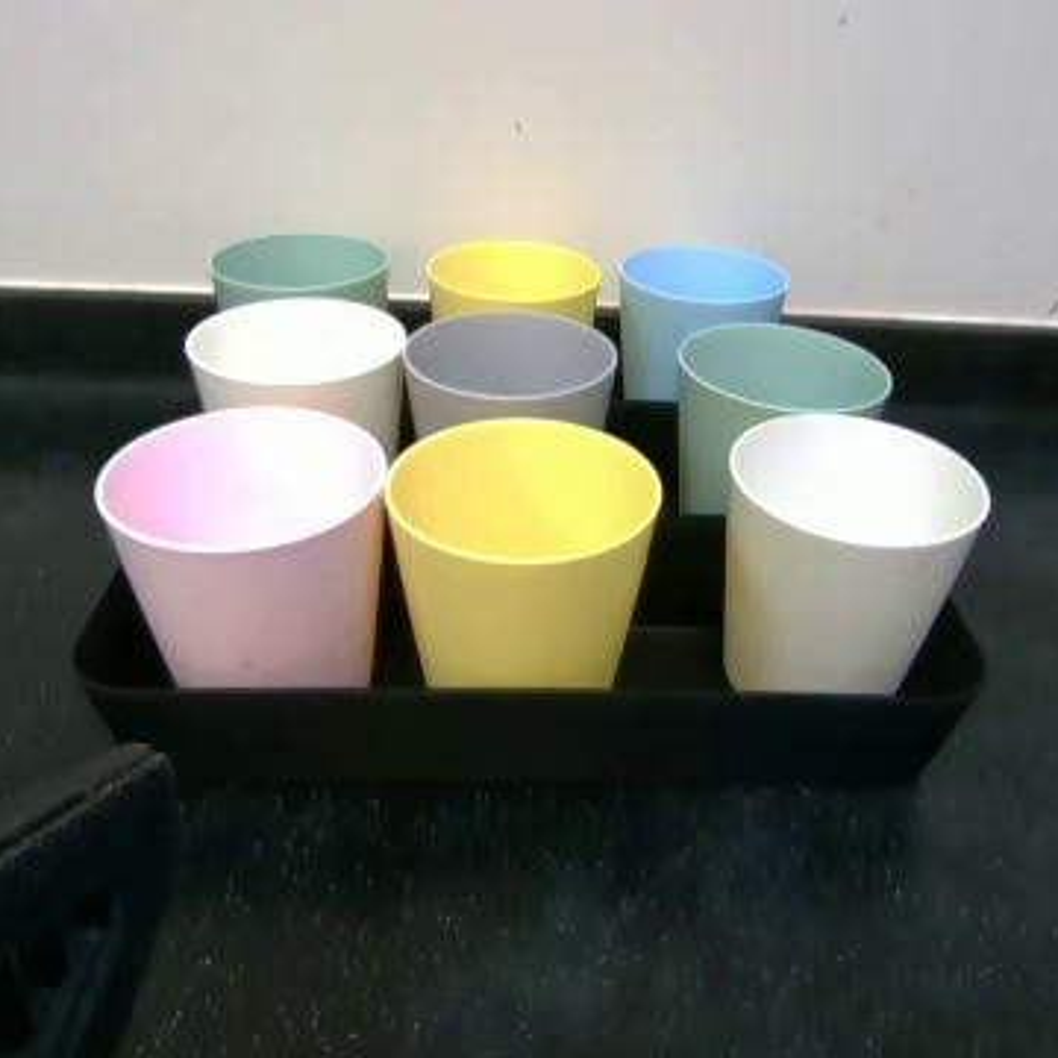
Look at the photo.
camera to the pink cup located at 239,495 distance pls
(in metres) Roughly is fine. Roughly 0.28 metres
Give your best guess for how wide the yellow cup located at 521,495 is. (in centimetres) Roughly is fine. Roughly 6 centimetres
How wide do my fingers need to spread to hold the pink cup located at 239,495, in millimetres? Roughly 65 millimetres
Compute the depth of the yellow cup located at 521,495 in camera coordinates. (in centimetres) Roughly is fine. Roughly 29 centimetres
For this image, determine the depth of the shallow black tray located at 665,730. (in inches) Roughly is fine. Roughly 11 inches
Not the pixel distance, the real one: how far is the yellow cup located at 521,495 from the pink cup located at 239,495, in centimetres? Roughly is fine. Roughly 8 centimetres
